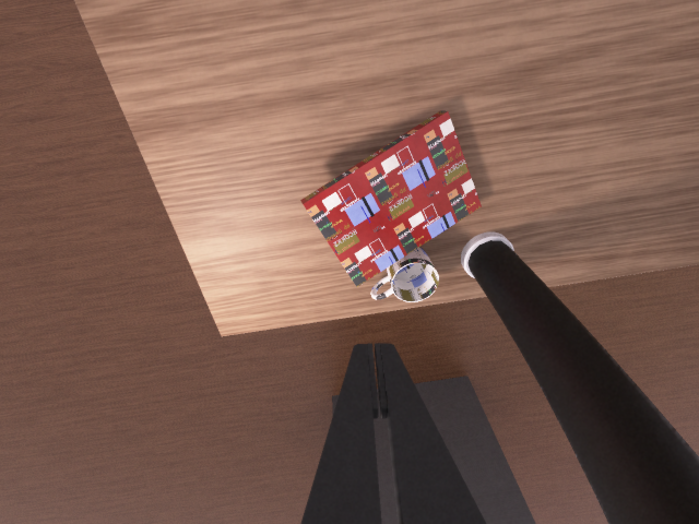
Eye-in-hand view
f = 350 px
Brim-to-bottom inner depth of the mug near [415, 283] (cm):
6.4 cm
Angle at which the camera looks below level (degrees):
59°
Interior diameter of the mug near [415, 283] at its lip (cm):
7.6 cm
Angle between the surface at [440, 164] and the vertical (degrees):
77°
